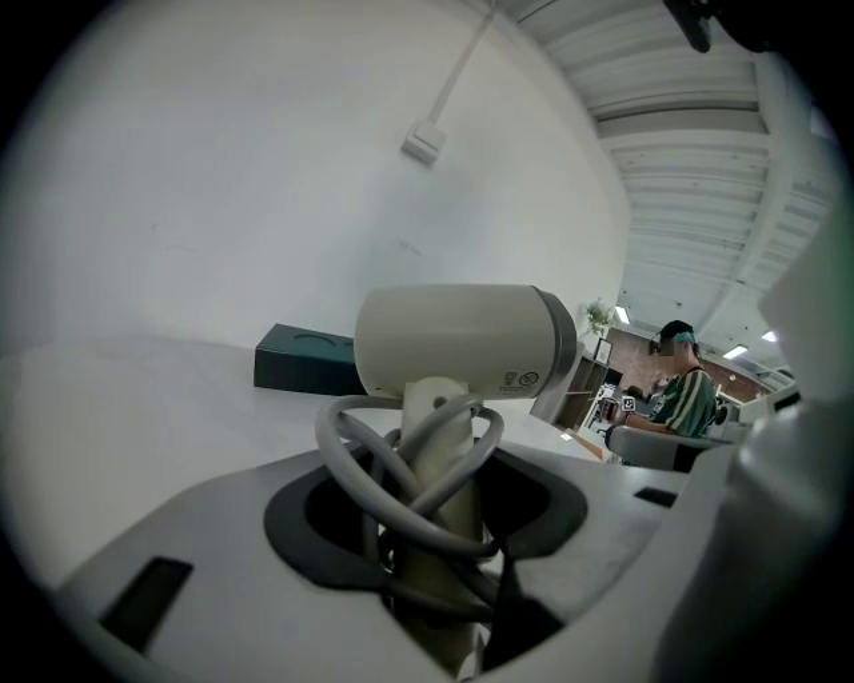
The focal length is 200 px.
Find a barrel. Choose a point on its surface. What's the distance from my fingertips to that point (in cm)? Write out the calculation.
Where the fingertips would meet: pixel (440, 434), depth ≈ 11.0 cm
Barrel: pixel (459, 339), depth ≈ 10.2 cm
Forward = object depth − fingertip depth = 10.2 − 11.0 = -0.8 cm
Right of the fingertips ≈ 0.9 cm
Down from the fingertips ≈ -5.5 cm
Distance = √(forward² + right² + down²) = √((-0.8)² + 0.9² + (-5.5)²) = 5.6 cm
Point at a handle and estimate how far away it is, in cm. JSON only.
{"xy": [439, 454], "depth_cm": 8.9}
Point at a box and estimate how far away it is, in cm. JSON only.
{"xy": [308, 359], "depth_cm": 29.7}
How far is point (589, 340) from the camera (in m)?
1.236
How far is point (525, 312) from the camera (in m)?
0.104
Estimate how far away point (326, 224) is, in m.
0.358
